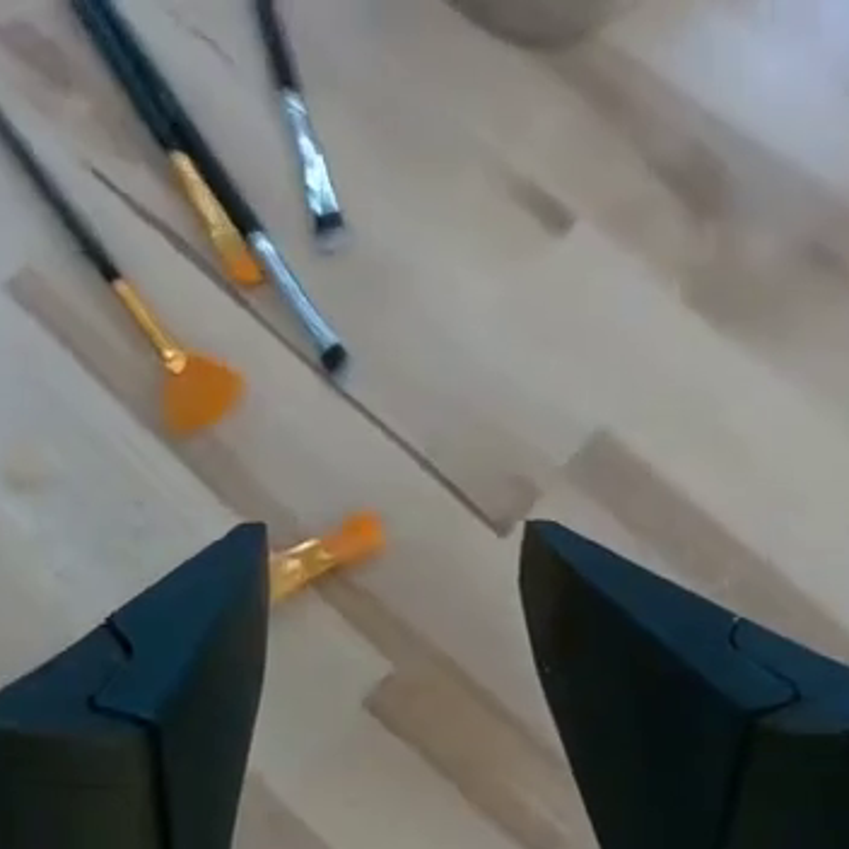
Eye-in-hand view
The lateral move that lines the hand up with the orange-tipped brush at [297, 565] is 2.2 centimeters to the left.
The lateral move that lines the hand up with the thin dark-handled paintbrush at [324, 206] is 1.5 centimeters to the left.
The thin dark-handled paintbrush at [324, 206] appears at a camera distance of 23.0 centimeters.
The approach-axis offset between the TCP and the orange-tipped brush at [297, 565] is 8.7 centimeters.
